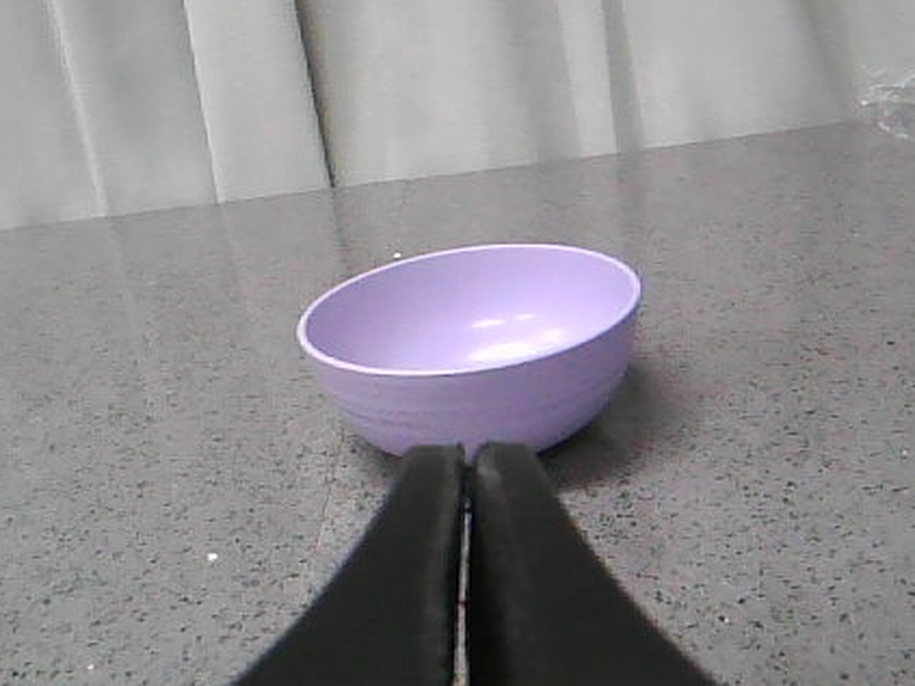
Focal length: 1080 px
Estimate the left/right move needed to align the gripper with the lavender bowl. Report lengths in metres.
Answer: 0.005 m to the right
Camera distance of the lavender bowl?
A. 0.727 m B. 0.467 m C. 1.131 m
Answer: B
